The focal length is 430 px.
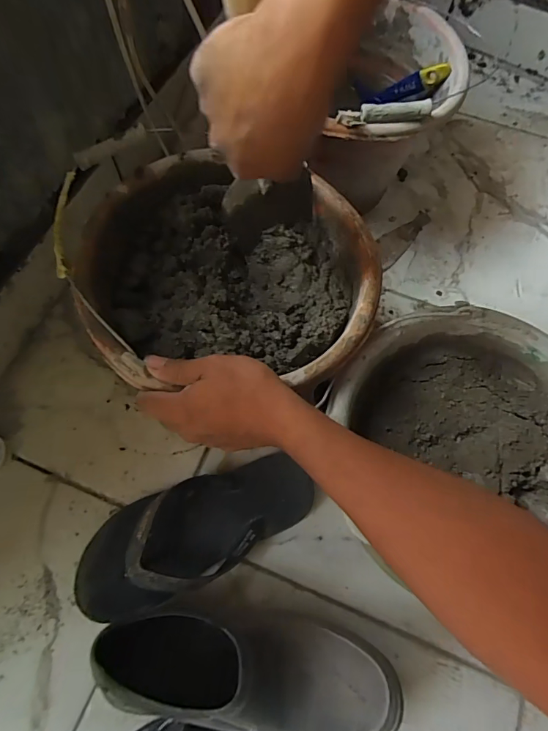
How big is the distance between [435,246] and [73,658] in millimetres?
683

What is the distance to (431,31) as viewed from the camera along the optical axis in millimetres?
542

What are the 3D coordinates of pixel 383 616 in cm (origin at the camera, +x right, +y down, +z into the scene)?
(11.6, 26.6, 45.3)

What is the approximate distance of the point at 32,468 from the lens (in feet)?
1.671

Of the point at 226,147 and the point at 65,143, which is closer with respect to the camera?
the point at 226,147

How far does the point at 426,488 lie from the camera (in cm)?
26.6

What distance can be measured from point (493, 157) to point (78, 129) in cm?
64.0

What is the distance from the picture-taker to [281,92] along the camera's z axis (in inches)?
9.85

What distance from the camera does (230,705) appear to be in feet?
1.086

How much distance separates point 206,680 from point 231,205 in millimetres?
418

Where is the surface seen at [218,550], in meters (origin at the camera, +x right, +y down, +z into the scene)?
(-0.060, 0.200, 0.461)

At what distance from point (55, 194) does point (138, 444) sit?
325mm

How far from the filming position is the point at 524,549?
228mm

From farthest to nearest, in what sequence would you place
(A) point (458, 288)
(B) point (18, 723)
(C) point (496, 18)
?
(C) point (496, 18) > (A) point (458, 288) > (B) point (18, 723)

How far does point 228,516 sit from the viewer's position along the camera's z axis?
47.4cm

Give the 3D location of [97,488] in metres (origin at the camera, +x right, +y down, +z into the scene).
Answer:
(-0.206, 0.144, 0.499)

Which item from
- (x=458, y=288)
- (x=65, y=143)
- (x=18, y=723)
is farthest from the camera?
(x=458, y=288)

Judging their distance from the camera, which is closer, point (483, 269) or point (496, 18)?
point (483, 269)

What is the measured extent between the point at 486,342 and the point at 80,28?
0.547 m

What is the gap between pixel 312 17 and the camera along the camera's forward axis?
22.0 centimetres

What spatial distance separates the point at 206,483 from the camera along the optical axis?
482 mm

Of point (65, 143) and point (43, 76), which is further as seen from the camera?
point (65, 143)

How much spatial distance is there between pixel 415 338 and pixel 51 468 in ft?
1.448
